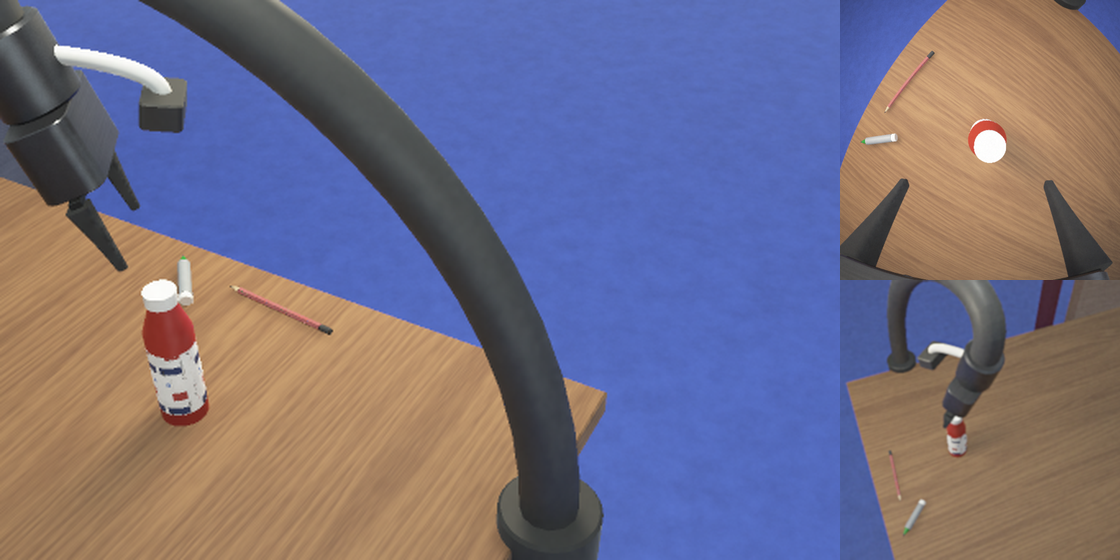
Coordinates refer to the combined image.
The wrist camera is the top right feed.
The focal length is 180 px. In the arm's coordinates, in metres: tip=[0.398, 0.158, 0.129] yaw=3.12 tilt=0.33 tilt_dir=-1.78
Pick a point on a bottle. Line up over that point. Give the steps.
Bottle: pixel (987, 140)
Where the gripper would land: (975, 154)
Gap right in the image ≈ 0.012 m
Gap up in the image ≈ 0.023 m
Image right, in the arm's axes = (cos(yaw), sin(yaw)) = (cos(3.12), sin(3.12)) = (-1.000, 0.022)
Image up, in the arm's axes = (-sin(yaw), cos(yaw)) = (-0.022, -1.000)
Move = gap right × image right + gap up × image up = 0.012 × (-1.000, 0.022) + 0.023 × (-0.022, -1.000) = (-0.013, -0.023) m
New position = tip + move = (0.398, 0.158) + (-0.013, -0.023) = (0.385, 0.135) m
Distance to move = √((-0.013)² + (-0.023)²) = 0.026 m
Lined up before moving (within 0.02 m)? 0.026 ≥ 0.02, so no
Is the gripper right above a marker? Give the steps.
Marker: pixel (880, 139)
Where the gripper would land: (975, 154)
Gap right in the image ≈ -0.179 m
Gap up in the image ≈ 0.009 m
Image right, in the arm's axes = (cos(yaw), sin(yaw)) = (cos(3.12), sin(3.12)) = (-1.000, 0.022)
Image up, in the arm's axes = (-sin(yaw), cos(yaw)) = (-0.022, -1.000)
Move = gap right × image right + gap up × image up = -0.179 × (-1.000, 0.022) + 0.009 × (-0.022, -1.000) = (0.179, -0.013) m
New position = tip + move = (0.398, 0.158) + (0.179, -0.013) = (0.577, 0.145) m
Distance to move = √(0.179² + (-0.013)²) = 0.179 m
Lined up (within 0.02 m)? 0.179 ≥ 0.02, so no
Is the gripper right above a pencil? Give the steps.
Pencil: pixel (909, 79)
Where the gripper would land: (975, 154)
Gap right in the image ≈ -0.120 m
Gap up in the image ≈ 0.115 m
Image right, in the arm's axes = (cos(yaw), sin(yaw)) = (cos(3.12), sin(3.12)) = (-1.000, 0.022)
Image up, in the arm's axes = (-sin(yaw), cos(yaw)) = (-0.022, -1.000)
Move = gap right × image right + gap up × image up = -0.120 × (-1.000, 0.022) + 0.115 × (-0.022, -1.000) = (0.117, -0.118) m
New position = tip + move = (0.398, 0.158) + (0.117, -0.118) = (0.515, 0.040) m
Distance to move = √(0.117² + (-0.118)²) = 0.166 m
Lined up (within 0.02 m)? 0.166 ≥ 0.02, so no
